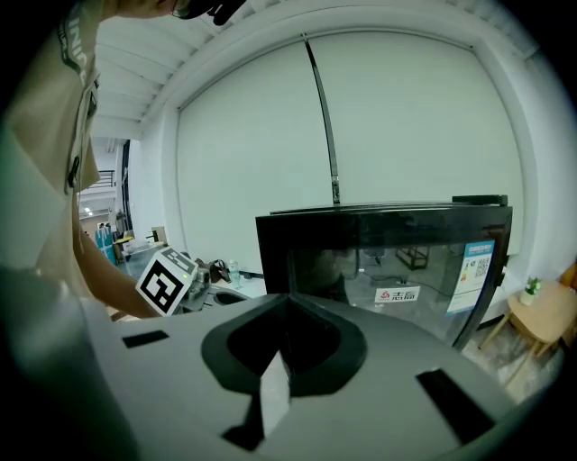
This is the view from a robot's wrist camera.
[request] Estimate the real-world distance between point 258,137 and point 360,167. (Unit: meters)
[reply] 0.749 m
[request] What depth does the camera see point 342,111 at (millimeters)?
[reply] 694 mm
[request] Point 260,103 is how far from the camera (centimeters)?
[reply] 83.9 cm
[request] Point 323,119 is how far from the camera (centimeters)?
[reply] 72.9 cm
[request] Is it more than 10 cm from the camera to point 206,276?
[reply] Yes
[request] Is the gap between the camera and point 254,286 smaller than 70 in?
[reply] Yes
